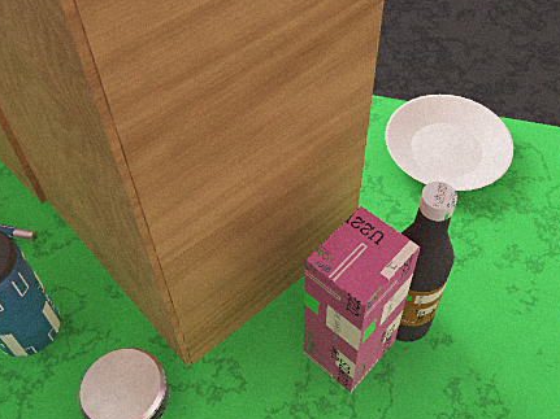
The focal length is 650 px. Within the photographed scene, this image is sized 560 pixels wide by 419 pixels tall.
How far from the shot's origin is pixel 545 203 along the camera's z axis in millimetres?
822

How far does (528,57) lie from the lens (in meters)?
1.946

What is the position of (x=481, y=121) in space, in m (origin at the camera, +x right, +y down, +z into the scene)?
(0.281, -0.123, 0.887)

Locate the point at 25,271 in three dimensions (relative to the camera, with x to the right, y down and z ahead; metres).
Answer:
(-0.239, 0.058, 0.643)

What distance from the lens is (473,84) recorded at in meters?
1.881

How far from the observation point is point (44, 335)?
0.711 m

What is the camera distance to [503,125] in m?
0.869

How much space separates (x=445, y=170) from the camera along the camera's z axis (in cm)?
85.1

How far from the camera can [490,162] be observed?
0.850 m

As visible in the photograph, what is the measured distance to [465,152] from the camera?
869 mm

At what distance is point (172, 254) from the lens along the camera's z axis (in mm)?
546

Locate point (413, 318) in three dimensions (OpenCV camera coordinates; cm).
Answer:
(13.9, 11.2, 67.2)
